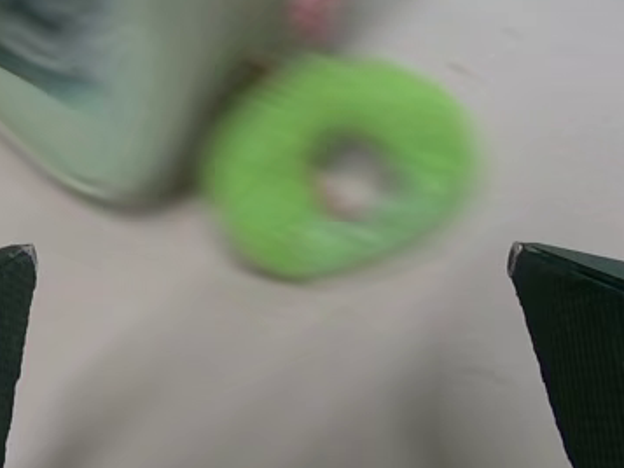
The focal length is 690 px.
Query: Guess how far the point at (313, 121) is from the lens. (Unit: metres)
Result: 0.189 metres
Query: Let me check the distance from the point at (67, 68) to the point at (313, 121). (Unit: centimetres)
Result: 6.7 centimetres
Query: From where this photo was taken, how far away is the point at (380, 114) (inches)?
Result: 7.6 inches
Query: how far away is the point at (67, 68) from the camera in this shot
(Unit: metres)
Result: 0.171 metres
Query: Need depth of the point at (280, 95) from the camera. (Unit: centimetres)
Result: 18.9 centimetres
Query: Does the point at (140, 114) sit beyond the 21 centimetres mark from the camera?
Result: no
